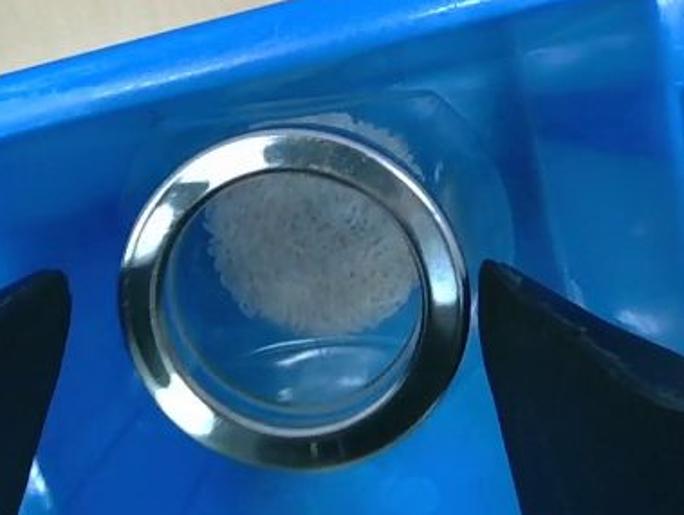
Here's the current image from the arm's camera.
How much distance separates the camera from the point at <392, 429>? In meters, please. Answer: 0.141 m.
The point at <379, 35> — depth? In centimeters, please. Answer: 12.4 cm.
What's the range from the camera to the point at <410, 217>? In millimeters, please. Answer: 134 mm.
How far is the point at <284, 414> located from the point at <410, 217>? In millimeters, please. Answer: 47 mm.
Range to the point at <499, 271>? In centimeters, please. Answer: 13.8 cm.
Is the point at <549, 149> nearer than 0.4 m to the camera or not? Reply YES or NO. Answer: YES.
